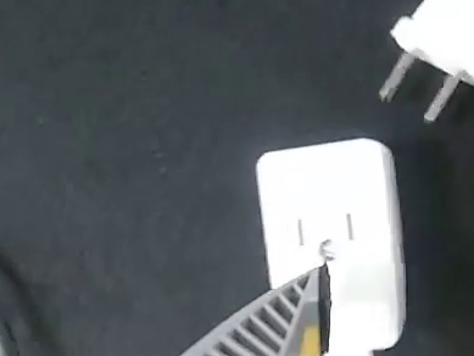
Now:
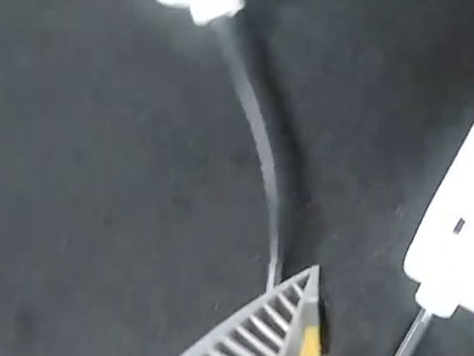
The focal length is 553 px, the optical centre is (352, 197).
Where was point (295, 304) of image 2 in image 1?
on the gripper
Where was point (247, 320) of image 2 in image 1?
on the gripper
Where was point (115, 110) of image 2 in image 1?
out of view
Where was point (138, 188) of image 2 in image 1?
out of view
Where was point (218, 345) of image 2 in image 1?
on the gripper
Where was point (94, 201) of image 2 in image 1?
out of view
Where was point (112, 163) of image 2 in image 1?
out of view
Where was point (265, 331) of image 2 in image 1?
on the gripper
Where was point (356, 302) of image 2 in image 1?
out of view
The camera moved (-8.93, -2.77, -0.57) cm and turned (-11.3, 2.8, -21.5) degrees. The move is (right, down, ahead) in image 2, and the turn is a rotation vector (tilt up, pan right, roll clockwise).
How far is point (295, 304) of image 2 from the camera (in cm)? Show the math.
Match in image 1: it moves with the camera, so can't triangulate
Estimated depth ≈ 11.8 cm
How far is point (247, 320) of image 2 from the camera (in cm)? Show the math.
Match in image 1: it moves with the camera, so can't triangulate
Estimated depth ≈ 10.7 cm
